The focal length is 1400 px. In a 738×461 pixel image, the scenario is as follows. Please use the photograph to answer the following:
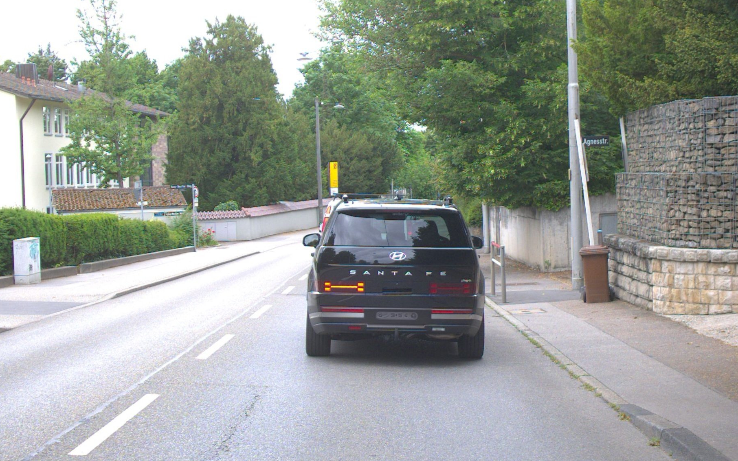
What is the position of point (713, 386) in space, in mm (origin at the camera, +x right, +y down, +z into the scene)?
(3057, 1374, 12384)

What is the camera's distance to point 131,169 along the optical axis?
260ft

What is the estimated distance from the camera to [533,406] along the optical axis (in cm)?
1136

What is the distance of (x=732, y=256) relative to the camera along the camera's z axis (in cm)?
1822

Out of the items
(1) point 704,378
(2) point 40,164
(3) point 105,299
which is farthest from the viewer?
(2) point 40,164

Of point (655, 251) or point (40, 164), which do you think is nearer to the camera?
point (655, 251)

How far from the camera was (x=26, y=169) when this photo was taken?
74.7 metres

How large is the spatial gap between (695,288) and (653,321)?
702 millimetres

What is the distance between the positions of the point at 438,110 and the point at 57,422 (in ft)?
88.6

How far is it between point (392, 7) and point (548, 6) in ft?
12.2

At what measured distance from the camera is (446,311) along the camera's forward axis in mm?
13726

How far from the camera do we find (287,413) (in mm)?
10869

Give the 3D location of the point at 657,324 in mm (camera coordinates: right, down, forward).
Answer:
(3772, 1226, 18259)

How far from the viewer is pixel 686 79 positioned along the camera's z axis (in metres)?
22.0

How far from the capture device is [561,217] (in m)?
32.9

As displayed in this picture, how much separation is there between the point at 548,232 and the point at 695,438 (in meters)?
25.2

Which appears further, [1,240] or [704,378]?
[1,240]

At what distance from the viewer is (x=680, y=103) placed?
21.5 m

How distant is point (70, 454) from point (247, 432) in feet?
4.70

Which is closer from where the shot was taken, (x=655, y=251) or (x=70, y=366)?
(x=70, y=366)

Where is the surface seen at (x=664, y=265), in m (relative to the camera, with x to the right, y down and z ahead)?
(4.14, 0.48, 19.57)

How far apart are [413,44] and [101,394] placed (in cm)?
2321

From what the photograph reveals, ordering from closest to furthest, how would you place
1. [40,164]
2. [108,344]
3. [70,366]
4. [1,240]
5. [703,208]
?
1. [70,366]
2. [108,344]
3. [703,208]
4. [1,240]
5. [40,164]
